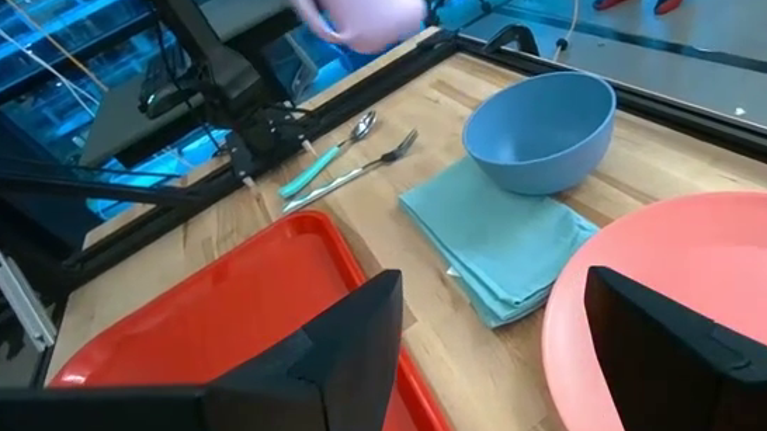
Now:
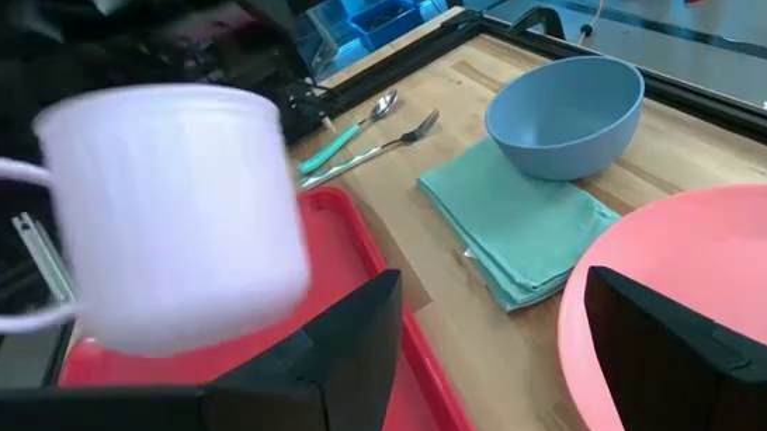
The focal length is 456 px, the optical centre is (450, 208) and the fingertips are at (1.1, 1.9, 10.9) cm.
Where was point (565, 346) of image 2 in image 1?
[550, 361]
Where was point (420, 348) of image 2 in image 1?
[406, 370]
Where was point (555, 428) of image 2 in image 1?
out of view
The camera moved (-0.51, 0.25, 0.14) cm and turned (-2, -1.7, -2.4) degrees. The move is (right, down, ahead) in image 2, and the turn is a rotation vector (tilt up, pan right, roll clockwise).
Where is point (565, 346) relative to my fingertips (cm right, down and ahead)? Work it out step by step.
In image 1: (550, 361)
Lens distortion: small
Without the rotation = (550, 361) rotated by (2, 1.7, 2.4) degrees = (557, 349)
Parallax in x = 557 − 565 = -8 px, too small to triangulate
Depth by eye ≈ 30.6 cm
Right of the camera = (x − centre x) × depth ÷ focal length = (565 − 450) × 30.6 ÷ 456 = 7.7 cm
Down from the camera = (y − centre y) × depth ÷ focal length = (346 − 208) × 30.6 ÷ 456 = 9.3 cm
From the fingertips = (right, down, depth) − fingertips = (7.7, 9.3, 30.6) − (1.1, 1.9, 10.9) = (6.6, 7.4, 19.7) cm
If I closed now, would that point be between the fingertips? no
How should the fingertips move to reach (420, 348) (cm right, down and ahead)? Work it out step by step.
In image 1: (406, 370)
Lens distortion: small
Without the rotation = (406, 370) rotated by (2, 1.7, 2.4) degrees = (414, 350)
Parallax in x = 414 − 420 = -6 px, too small to triangulate
Depth by eye ≈ 34.6 cm
Right of the camera = (x − centre x) × depth ÷ focal length = (420 − 450) × 34.6 ÷ 456 = -2.3 cm
Down from the camera = (y − centre y) × depth ÷ focal length = (348 − 208) × 34.6 ÷ 456 = 10.6 cm
From the fingertips = (right, down, depth) − fingertips = (-2.3, 10.6, 34.6) − (1.1, 1.9, 10.9) = (-3.4, 8.7, 23.7) cm
If I closed now, would that point be between the fingertips? no
